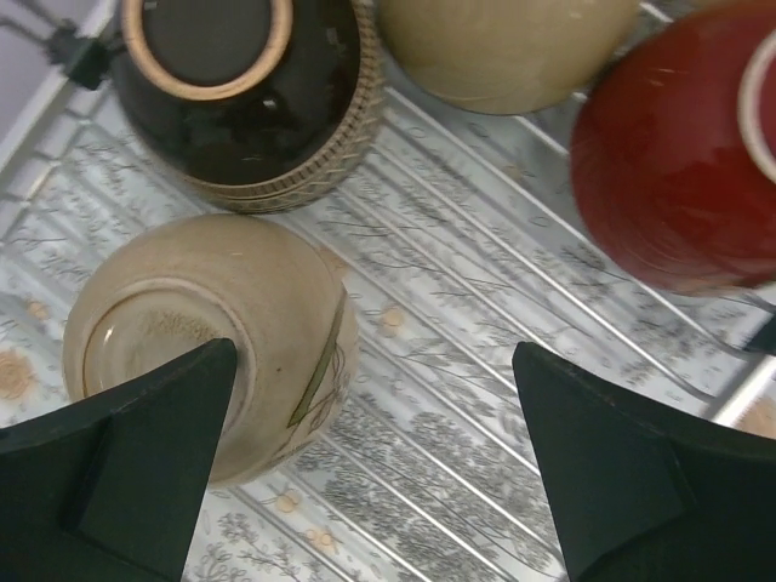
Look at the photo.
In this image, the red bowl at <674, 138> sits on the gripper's right.
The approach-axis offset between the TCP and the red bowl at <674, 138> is 2.2in.
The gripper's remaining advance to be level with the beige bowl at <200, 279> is 0.7in.
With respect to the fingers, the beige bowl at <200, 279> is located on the left.
